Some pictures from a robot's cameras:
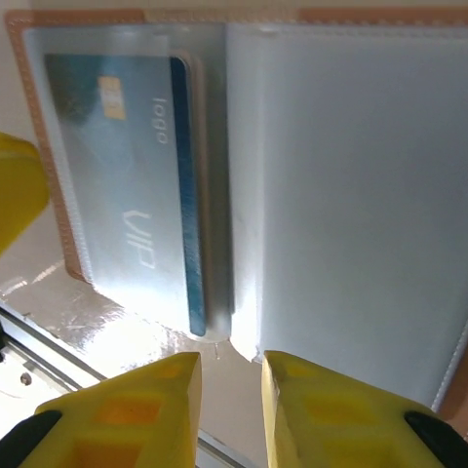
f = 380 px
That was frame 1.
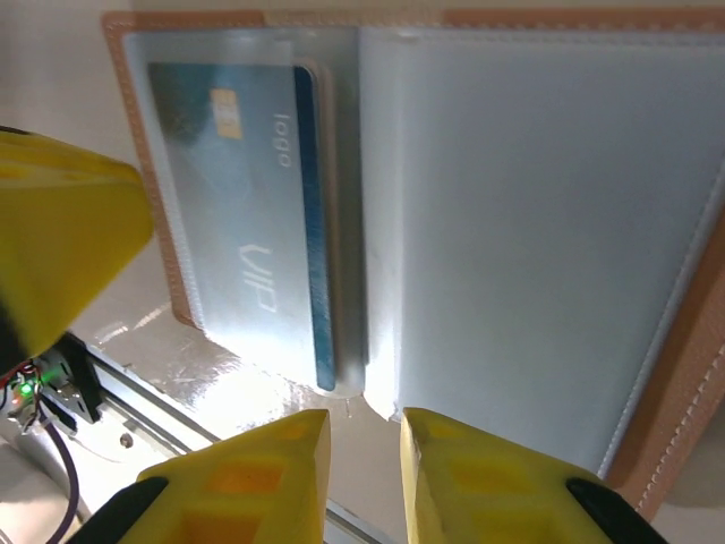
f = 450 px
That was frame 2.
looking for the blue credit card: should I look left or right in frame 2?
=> left
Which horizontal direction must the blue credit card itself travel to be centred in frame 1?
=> right
